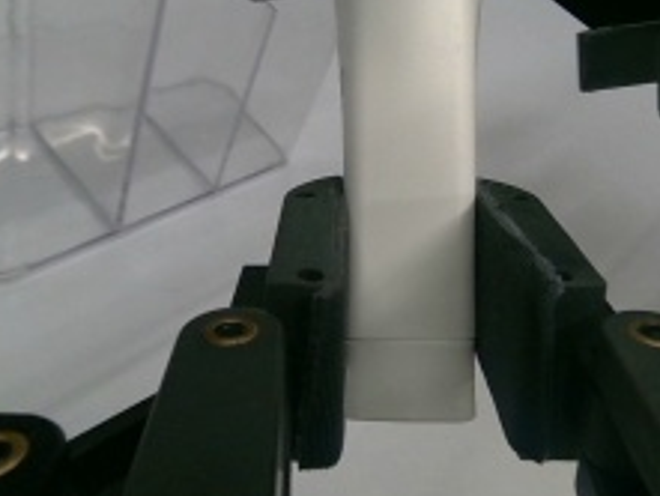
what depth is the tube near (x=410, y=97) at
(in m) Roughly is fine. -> about 0.09 m
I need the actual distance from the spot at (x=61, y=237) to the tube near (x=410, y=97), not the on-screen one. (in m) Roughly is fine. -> about 0.15 m
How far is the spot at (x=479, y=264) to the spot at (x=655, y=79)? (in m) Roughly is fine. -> about 0.20 m
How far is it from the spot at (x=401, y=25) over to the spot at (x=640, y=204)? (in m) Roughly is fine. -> about 0.32 m
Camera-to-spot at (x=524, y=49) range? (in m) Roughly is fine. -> about 0.45 m
